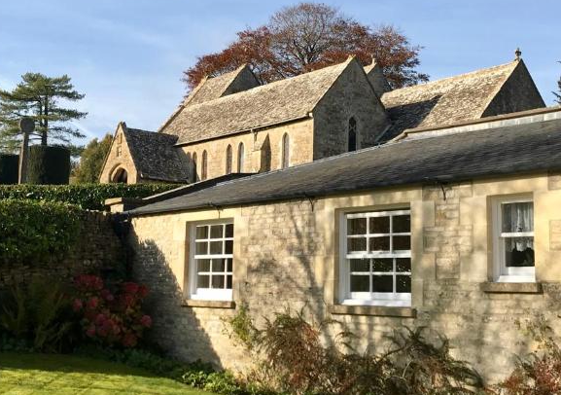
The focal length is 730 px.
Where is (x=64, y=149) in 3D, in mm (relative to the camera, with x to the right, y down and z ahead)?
(-9669, -2164, 31785)

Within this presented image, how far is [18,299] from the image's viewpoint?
13.9 meters

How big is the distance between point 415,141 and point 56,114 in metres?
41.1

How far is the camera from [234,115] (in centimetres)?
3512

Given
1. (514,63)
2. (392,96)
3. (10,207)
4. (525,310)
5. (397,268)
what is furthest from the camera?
(392,96)

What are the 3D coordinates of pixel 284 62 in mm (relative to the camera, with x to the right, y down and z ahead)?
(219, -9132, 49554)

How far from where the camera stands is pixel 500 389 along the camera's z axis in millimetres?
9165

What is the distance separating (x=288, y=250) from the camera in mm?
12378

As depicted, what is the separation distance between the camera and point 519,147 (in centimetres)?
1094

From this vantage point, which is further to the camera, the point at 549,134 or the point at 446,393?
the point at 549,134

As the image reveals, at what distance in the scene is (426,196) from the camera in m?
10.4

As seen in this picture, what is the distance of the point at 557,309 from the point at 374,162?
515 centimetres

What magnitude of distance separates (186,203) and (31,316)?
12.6 feet

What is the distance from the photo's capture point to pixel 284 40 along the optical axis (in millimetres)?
49838

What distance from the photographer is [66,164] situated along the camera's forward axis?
105 feet

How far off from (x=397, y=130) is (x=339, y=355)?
881 inches

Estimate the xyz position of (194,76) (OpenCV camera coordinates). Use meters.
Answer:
(-6.14, -8.67, 51.65)

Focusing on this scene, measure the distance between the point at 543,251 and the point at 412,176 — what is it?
2.19m

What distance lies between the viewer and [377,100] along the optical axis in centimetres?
3336

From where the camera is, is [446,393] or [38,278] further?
[38,278]

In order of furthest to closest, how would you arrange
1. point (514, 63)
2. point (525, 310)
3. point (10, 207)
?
point (514, 63) > point (10, 207) > point (525, 310)

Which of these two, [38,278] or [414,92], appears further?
[414,92]

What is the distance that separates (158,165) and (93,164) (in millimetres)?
9451
